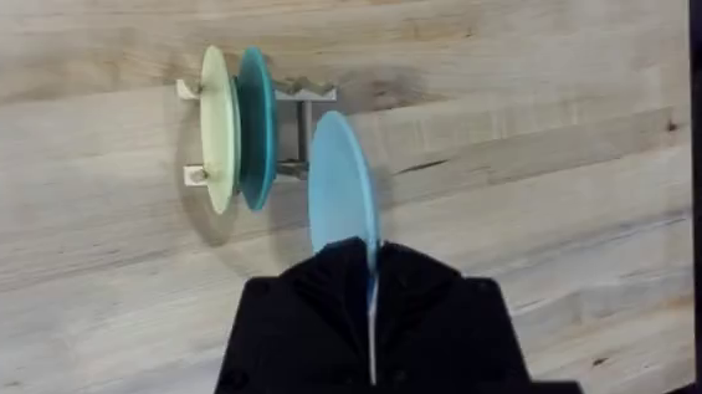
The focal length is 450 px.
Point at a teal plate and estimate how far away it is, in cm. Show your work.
Location: (259, 126)
Endpoints: (254, 47), (260, 209)
Apparent span = sqrt((260 - 254)**2 + (209 - 47)**2) = 162 px
True span ~ 10.5 cm
Distance from the camera = focal length * true span / apparent span = 450 * 10.5 / 162 = 29.2 cm
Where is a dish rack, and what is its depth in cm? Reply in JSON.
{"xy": [297, 126], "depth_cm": 39.5}
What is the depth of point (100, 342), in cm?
37.4
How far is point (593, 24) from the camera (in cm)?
46.9
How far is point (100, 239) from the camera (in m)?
0.363
